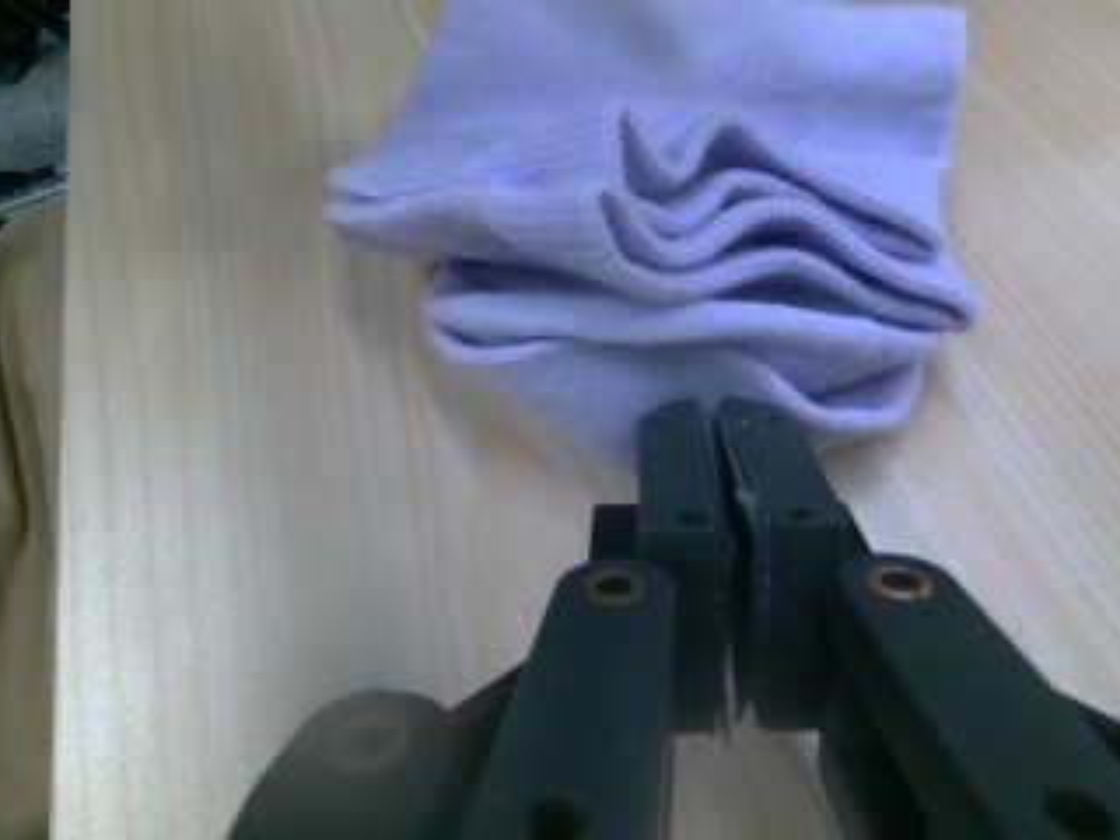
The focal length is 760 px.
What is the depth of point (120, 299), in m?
0.149
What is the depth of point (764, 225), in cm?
9.3
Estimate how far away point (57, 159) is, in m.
1.441
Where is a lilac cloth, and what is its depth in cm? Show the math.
Position in the image: (656, 166)
Edges: (341, 231), (943, 231)
Apparent size = 943 - 341 = 602 px
Real size ≈ 7.8 cm
Distance from the camera = focal length × real size / apparent size = 760 × 7.8 / 602 = 9.8 cm
